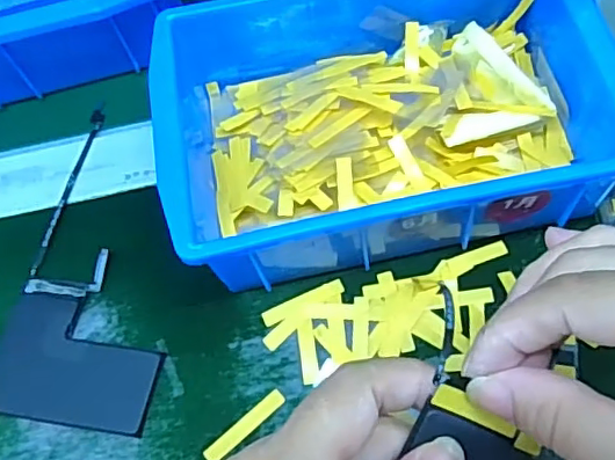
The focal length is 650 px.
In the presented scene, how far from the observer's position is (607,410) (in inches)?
6.48

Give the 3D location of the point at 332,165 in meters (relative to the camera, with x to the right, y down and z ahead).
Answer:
(0.012, -0.031, 0.305)

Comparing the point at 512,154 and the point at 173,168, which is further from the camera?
the point at 512,154

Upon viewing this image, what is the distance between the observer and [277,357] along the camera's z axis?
29.7 cm

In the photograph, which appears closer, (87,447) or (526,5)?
(87,447)

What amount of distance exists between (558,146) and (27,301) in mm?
268

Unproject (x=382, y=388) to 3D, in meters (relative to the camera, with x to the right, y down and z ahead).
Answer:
(0.022, 0.045, 0.187)

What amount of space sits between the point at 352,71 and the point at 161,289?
0.478ft

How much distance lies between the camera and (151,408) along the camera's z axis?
293 mm

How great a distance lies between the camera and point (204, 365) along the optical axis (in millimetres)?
300

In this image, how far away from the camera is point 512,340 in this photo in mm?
179

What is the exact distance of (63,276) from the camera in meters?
0.328

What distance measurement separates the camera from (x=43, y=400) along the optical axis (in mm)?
300

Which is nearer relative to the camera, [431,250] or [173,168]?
[173,168]

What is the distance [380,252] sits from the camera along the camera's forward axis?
0.312 metres

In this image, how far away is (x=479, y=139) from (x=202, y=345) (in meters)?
0.162

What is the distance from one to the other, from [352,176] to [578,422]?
0.163 metres

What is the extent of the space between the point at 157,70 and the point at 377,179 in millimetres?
113

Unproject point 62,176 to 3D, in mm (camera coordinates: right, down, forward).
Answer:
(-129, -29, 354)

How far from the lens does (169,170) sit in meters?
0.273

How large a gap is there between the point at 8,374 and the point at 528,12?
306 mm
